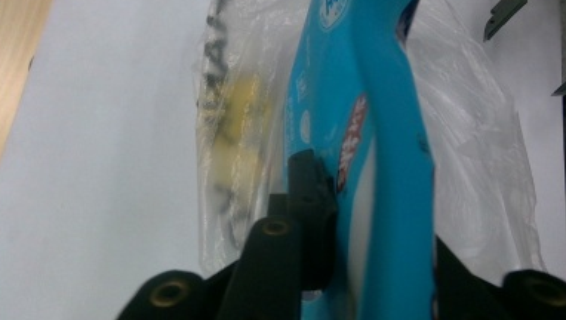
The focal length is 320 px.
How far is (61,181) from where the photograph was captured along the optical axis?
292 millimetres

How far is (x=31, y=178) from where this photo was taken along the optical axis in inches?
11.55

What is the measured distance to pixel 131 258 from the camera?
0.907 ft

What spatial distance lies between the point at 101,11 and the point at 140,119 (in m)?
0.125

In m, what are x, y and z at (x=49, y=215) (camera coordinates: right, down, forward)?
(-0.204, 0.049, 0.286)

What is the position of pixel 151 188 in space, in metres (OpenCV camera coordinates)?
(-0.116, 0.025, 0.287)

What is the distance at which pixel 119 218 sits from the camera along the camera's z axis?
28.3 centimetres

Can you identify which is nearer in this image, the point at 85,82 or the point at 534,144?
the point at 534,144

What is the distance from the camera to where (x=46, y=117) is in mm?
304

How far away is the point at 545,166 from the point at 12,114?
0.510m

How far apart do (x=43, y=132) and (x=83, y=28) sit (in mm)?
109

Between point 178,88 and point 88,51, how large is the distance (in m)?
0.100

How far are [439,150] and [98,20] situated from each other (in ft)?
1.155

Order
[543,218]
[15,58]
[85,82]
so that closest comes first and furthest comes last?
[543,218], [85,82], [15,58]

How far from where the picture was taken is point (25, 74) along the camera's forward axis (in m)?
0.335

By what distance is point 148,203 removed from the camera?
0.935 feet

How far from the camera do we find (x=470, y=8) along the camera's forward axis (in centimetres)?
30.7

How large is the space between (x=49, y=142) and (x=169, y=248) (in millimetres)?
150

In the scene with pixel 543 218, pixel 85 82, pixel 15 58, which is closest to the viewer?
pixel 543 218

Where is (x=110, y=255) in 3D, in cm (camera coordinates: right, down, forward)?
(-14.7, 8.1, 27.8)

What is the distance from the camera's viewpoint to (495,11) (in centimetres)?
24.4

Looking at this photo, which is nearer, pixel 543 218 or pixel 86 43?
pixel 543 218

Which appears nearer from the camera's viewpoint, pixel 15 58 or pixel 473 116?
pixel 473 116
